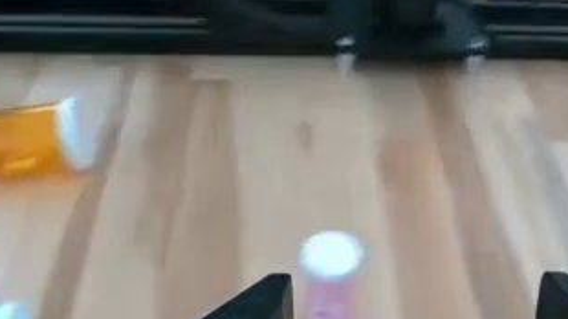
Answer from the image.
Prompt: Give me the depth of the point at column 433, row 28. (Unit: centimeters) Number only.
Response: 48.3

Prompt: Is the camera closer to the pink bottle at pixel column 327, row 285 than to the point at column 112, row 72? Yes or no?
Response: yes

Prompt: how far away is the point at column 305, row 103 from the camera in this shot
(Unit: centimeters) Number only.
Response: 45.2

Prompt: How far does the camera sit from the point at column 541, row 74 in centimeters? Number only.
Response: 48.1

